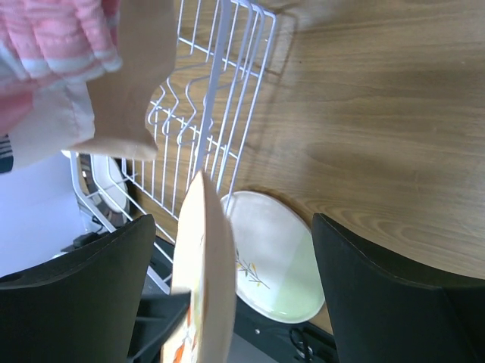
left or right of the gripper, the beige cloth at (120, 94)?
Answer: left
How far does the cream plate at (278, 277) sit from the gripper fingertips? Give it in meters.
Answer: I estimate 0.312 meters.
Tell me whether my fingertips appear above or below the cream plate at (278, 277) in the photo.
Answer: The fingertips appear above the cream plate at (278, 277) in the photo.
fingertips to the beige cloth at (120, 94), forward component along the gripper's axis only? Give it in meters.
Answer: The beige cloth at (120, 94): 0.096 meters.
